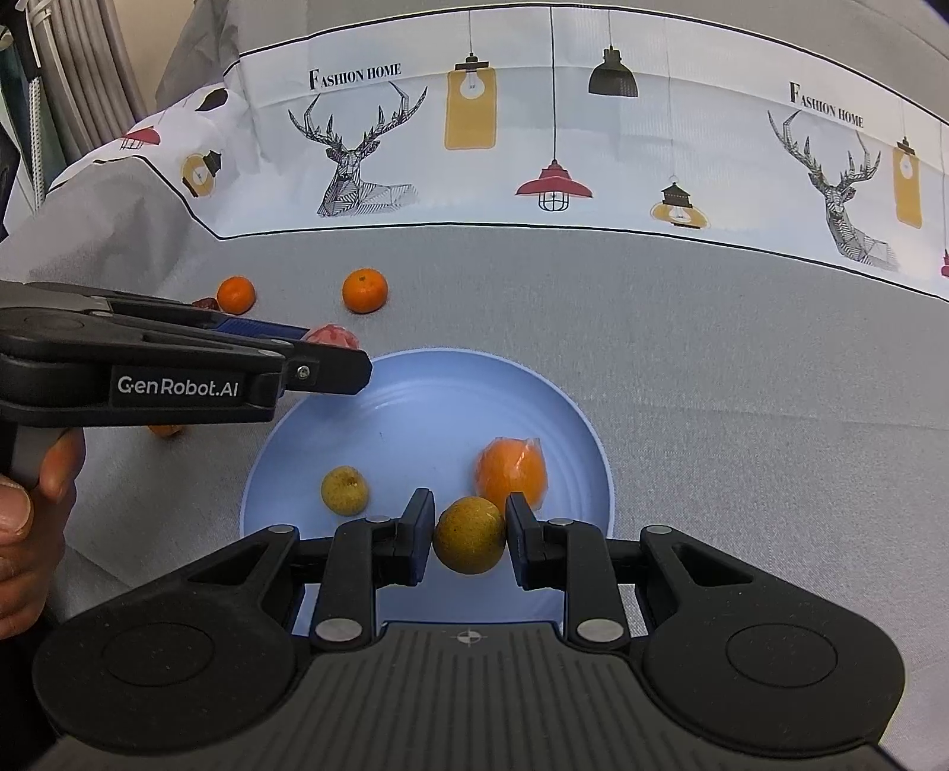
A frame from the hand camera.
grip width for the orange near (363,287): 39 mm
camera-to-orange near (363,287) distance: 347 mm
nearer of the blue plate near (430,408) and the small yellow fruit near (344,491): the small yellow fruit
